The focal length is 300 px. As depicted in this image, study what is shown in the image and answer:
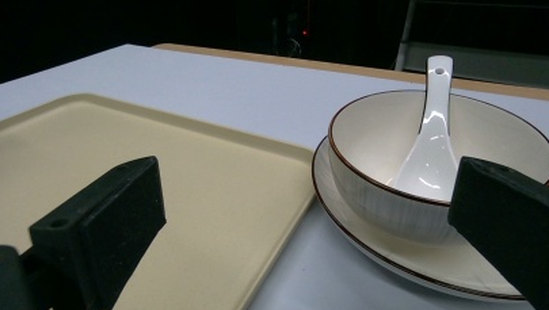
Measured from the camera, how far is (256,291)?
16.5cm

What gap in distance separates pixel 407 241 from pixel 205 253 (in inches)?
4.83

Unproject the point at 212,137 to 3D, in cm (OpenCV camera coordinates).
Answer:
(-6.5, -1.8, 30.9)

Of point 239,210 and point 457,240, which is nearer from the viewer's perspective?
point 457,240

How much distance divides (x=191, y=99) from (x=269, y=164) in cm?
18.7

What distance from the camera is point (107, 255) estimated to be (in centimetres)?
6.6

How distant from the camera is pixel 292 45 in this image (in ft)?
6.24

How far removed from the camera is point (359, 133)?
7.88 inches

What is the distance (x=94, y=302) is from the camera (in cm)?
6.2

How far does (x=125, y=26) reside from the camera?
3.770 ft

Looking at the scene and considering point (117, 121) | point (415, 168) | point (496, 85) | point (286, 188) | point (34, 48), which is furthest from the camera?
point (34, 48)

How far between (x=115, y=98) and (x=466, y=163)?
43.5 centimetres

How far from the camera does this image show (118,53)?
23.21 inches

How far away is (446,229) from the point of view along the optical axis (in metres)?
0.13

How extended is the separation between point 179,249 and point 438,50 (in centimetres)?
164.3

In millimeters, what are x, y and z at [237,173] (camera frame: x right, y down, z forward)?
(-32, 17, 258)

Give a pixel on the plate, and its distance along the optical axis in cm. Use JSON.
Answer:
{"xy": [358, 241], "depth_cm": 15.7}

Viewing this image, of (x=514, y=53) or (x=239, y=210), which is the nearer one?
(x=239, y=210)
